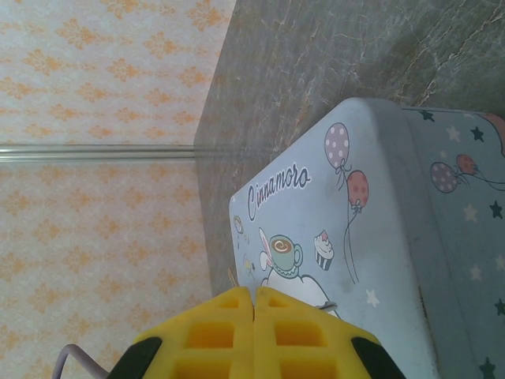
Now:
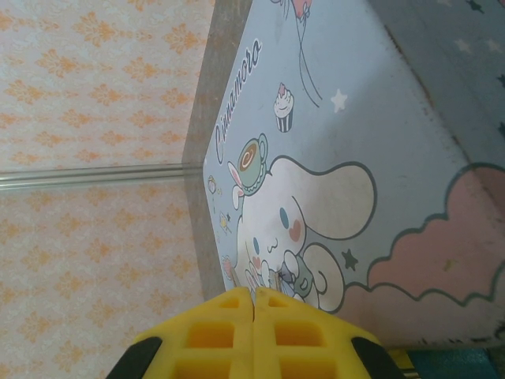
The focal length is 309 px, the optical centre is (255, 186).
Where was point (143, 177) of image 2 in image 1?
[154, 156]
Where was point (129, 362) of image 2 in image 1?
on the gripper
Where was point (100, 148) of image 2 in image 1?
[113, 125]
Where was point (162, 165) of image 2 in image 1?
[174, 146]
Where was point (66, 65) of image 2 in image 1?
[86, 36]
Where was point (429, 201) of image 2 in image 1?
out of view
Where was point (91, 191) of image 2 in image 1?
[102, 168]
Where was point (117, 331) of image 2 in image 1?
[124, 307]
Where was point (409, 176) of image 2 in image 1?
out of view
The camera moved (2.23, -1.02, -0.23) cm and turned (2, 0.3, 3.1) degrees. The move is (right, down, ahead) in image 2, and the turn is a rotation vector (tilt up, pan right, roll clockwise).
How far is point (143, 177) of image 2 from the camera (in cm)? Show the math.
In image 1: (154, 156)
Lens distortion: small
Without the rotation = (154, 156) rotated by (-2, -0.3, -3.1) degrees = (151, 172)
Shift in x = 151 − 143 = 8 px, too small to triangulate
Depth by eye ≈ 81.8 cm
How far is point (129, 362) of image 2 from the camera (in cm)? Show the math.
In image 1: it moves with the camera, so can't triangulate
Depth by eye ≈ 5.6 cm
